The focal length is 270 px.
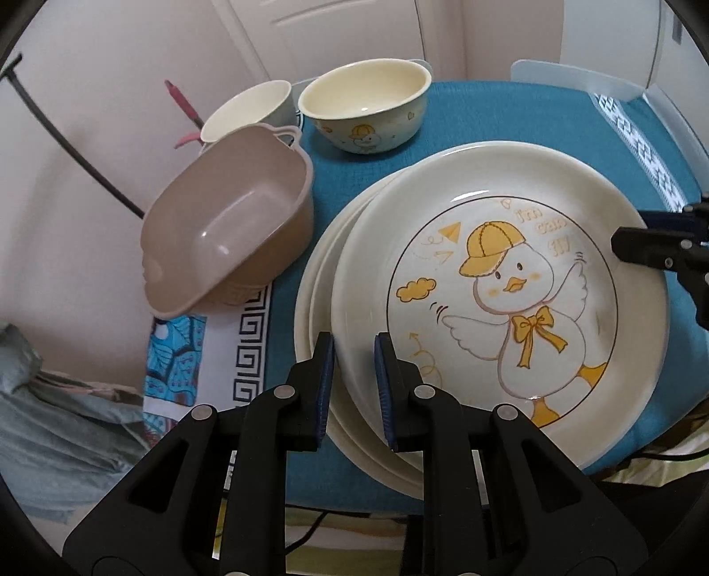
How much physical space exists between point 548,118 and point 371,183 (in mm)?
257

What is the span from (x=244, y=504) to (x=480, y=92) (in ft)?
1.396

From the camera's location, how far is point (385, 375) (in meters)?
0.084

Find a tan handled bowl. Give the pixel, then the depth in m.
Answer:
(230, 231), 0.246 m

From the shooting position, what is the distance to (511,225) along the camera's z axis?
0.143 meters

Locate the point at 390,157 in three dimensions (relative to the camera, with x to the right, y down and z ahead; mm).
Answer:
(35, -126, 247)

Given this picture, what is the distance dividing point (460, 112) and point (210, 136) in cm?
30.4

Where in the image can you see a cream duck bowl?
(363,111)

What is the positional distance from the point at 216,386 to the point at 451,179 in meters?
0.224

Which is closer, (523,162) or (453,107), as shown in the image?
(523,162)

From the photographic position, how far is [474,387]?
121 mm

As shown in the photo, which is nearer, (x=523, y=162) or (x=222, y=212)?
(x=523, y=162)

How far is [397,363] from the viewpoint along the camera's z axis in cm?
8.9

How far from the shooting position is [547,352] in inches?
4.53

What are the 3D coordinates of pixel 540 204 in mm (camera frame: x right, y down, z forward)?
(117, -51, 137)

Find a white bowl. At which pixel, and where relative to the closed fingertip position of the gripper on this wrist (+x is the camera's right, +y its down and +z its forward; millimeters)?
(245, 111), offset (-138, -257, 146)

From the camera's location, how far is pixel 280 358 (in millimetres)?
186

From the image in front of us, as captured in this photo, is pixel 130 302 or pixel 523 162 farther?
pixel 130 302

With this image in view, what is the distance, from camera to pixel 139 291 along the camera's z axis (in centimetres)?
55.7

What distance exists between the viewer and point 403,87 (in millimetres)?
225
